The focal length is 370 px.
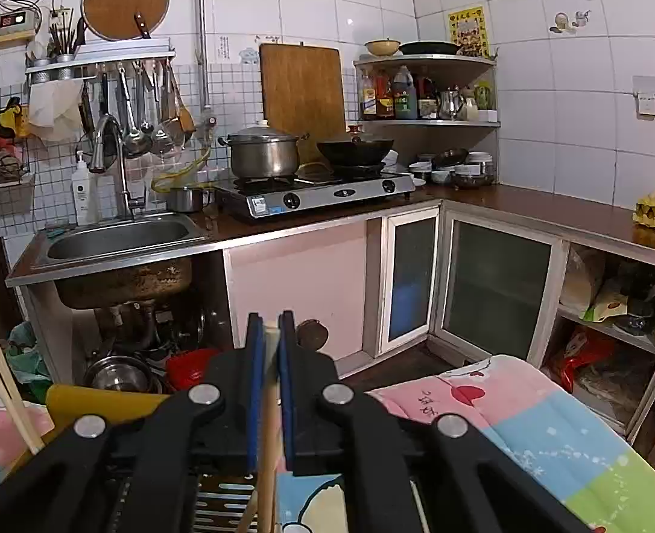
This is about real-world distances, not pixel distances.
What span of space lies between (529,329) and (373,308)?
0.630 metres

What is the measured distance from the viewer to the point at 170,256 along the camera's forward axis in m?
0.908

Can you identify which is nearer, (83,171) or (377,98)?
(83,171)

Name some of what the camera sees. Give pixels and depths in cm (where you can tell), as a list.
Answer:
- gas stove [315,190]: 120.5 cm
- cartoon-print blanket [537,432]: 30.0 cm
- sink [122,236]: 103.3 cm
- yellow holder [224,510]
- wooden chopstick [268,457]: 10.5 cm

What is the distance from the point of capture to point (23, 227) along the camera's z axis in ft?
3.573

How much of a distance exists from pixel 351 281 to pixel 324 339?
0.777ft

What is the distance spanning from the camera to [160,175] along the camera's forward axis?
4.318 ft

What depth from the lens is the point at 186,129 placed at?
129.0 centimetres

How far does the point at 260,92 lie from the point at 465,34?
119.5cm

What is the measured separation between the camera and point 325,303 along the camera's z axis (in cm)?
134.2

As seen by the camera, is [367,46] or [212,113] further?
[367,46]

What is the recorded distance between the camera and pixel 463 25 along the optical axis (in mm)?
1637

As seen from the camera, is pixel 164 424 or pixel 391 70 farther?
pixel 391 70

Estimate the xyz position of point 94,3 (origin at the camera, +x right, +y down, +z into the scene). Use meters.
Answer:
(-0.867, -1.005, 0.951)

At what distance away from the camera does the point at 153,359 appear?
47.11 inches

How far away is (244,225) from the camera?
111.1 centimetres

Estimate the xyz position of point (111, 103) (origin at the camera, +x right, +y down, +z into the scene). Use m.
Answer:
(-0.778, -0.588, 1.093)

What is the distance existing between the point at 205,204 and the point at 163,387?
2.328 feet
